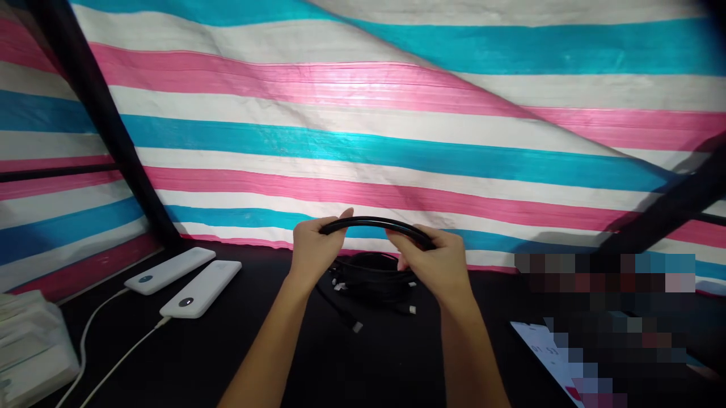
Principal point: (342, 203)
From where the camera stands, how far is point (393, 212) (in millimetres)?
428

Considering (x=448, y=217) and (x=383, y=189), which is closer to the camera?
(x=383, y=189)

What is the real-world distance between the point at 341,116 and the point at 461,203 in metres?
0.363

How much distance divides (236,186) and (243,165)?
0.072 metres

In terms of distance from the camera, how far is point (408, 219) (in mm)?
436

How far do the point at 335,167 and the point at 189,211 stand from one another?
433 mm

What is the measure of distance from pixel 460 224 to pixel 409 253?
367 mm

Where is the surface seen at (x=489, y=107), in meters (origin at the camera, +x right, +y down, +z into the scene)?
(0.230, -0.199, 0.281)

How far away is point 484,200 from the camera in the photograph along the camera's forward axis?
407 millimetres

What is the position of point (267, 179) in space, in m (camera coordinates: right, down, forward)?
(-0.173, -0.073, 0.416)

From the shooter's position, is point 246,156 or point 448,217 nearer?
point 246,156

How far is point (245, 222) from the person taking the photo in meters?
0.500

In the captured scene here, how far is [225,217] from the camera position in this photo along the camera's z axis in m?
0.495

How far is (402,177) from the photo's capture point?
16.23 inches

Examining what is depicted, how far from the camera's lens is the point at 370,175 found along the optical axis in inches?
15.70

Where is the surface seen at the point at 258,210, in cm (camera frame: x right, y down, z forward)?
(-22.3, 2.6, 47.8)

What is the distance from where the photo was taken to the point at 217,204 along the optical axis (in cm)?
46.7

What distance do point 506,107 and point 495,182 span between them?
188 millimetres

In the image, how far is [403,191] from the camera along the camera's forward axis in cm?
40.8

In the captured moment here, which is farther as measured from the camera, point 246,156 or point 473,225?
point 473,225

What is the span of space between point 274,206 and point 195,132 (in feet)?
0.836
